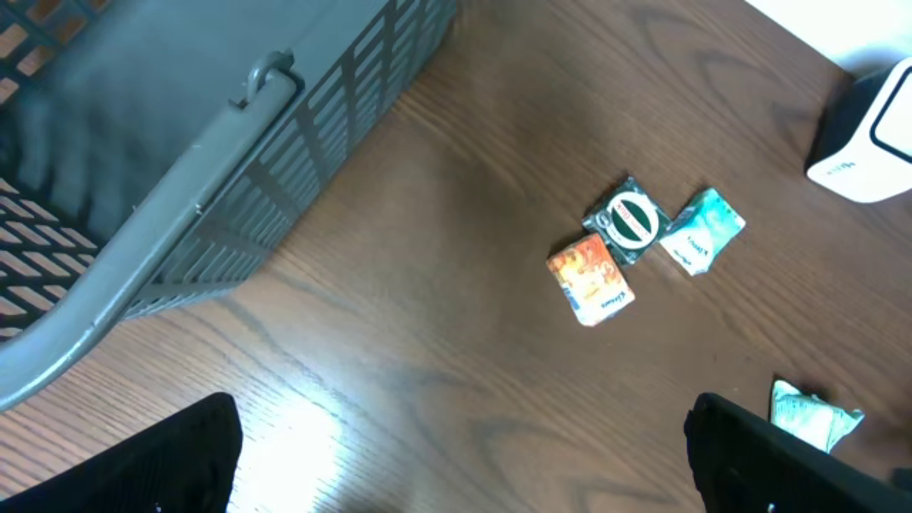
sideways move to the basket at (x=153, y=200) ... Left 114 mm.
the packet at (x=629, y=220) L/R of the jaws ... Right.
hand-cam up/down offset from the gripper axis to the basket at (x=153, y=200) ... Up 16 mm.
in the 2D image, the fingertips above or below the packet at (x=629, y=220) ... Below.
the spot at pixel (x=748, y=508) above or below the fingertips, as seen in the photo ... Below.
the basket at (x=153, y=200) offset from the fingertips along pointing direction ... 92 mm.
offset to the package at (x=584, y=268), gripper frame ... Right 116 mm, down 126 mm, forward 310 mm.
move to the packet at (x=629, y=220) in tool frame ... Right 164 mm, down 93 mm, forward 349 mm.
